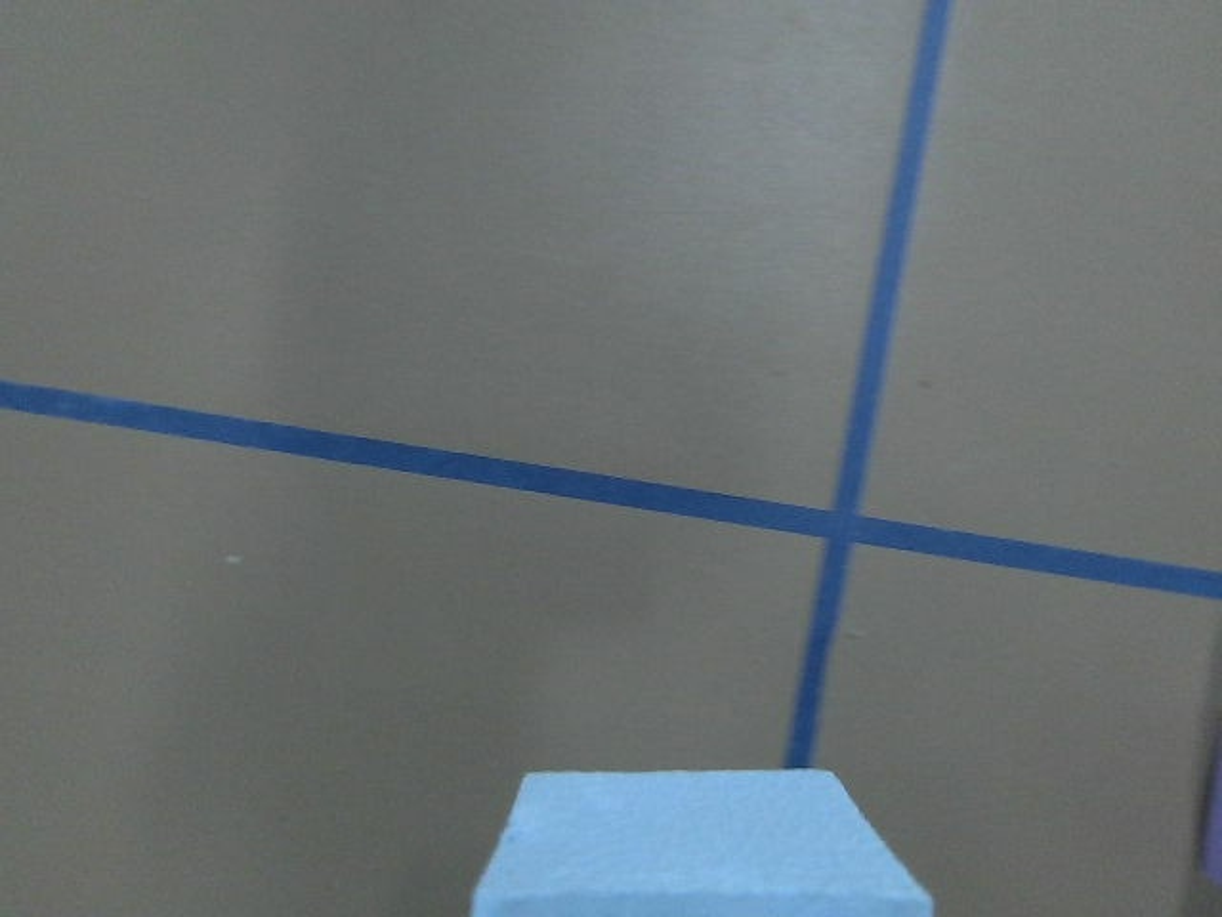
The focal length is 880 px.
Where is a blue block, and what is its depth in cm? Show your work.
Position in the image: (701, 841)
Edges: (499, 843), (883, 843)
Apparent size = 883 - 499 = 384 px
True size ~ 5.6 cm
Depth = focal length * true size / apparent size = 880 * 5.6 / 384 = 12.8 cm
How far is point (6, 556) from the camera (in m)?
0.311
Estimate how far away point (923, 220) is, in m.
0.332
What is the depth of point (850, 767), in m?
0.318
